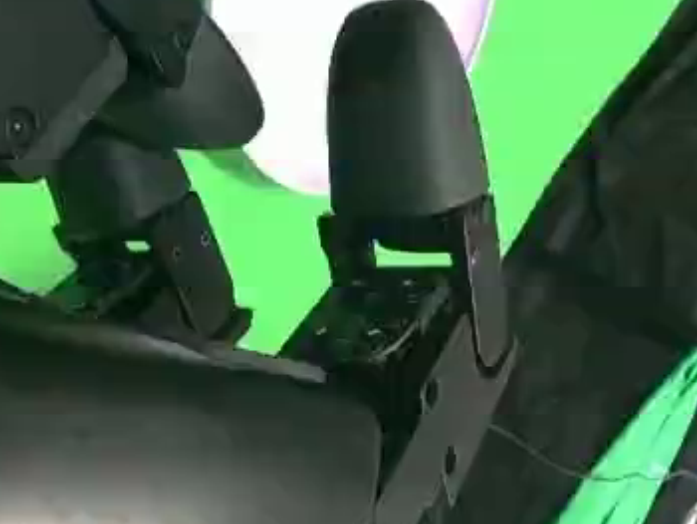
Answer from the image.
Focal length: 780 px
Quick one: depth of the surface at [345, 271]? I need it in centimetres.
13.4
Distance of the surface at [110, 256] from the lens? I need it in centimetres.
14.3
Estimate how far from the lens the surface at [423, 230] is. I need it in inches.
4.9
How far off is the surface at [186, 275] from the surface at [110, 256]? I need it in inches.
0.5
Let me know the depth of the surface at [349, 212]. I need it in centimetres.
12.9
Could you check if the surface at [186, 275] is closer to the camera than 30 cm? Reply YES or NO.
YES
